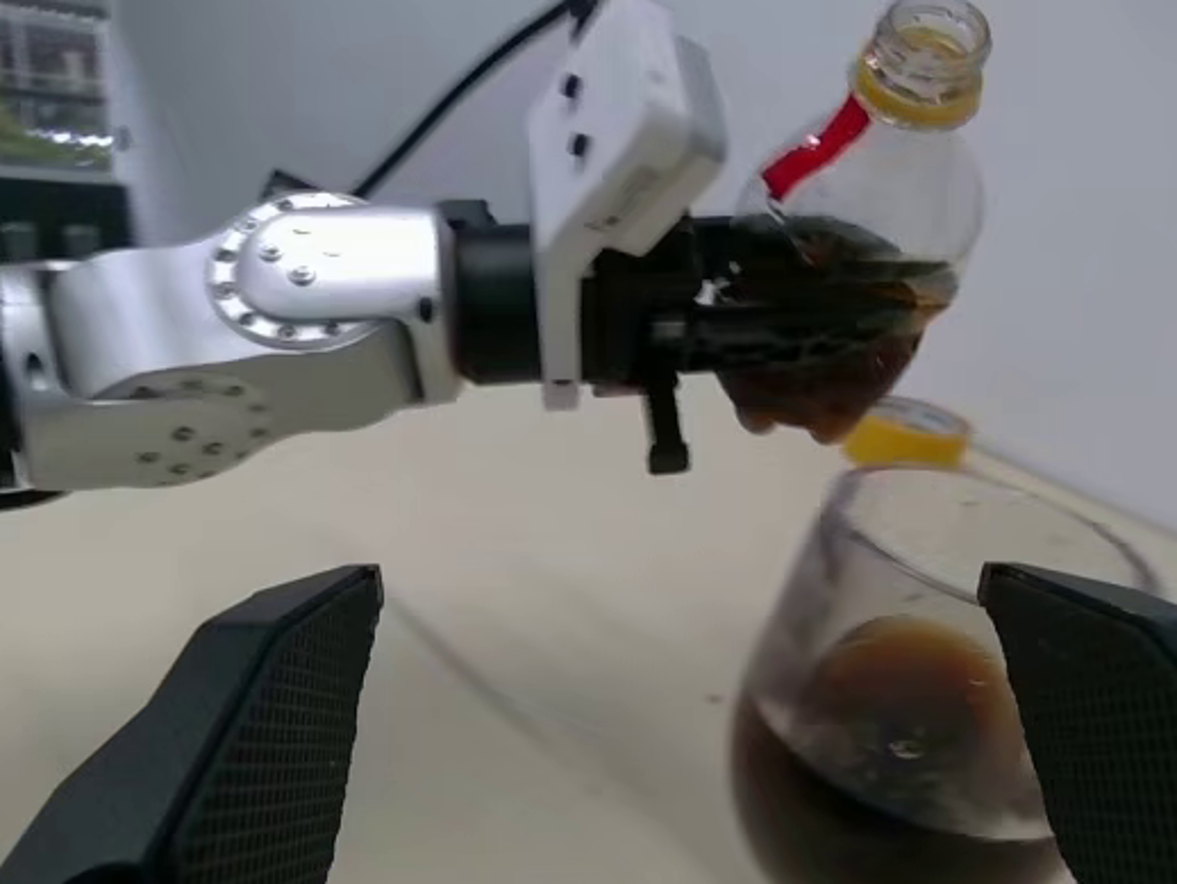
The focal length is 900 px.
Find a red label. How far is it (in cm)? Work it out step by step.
Location: (821, 148)
Edge pixels: (769, 190), (864, 110)
Span in pixels = √((864 − 769)² + (190 − 110)²) = 124 px
Real span ≈ 3.0 cm
Distance = focal length × real span ÷ span in pixels = 900 × 3.0 ÷ 124 = 21.8 cm
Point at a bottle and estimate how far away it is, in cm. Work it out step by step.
Location: (862, 221)
Edge pixels: (775, 157), (957, 282)
Span in pixels = √((957 − 775)² + (282 − 157)²) = 221 px
Real span ≈ 6.2 cm
Distance = focal length × real span ÷ span in pixels = 900 × 6.2 ÷ 221 = 25.2 cm
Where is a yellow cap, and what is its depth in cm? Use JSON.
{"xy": [903, 432], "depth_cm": 62.2}
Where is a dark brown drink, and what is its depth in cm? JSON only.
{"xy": [907, 762], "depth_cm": 16.8}
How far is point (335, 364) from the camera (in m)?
0.234
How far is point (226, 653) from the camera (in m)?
0.074
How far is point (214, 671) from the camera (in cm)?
7.1
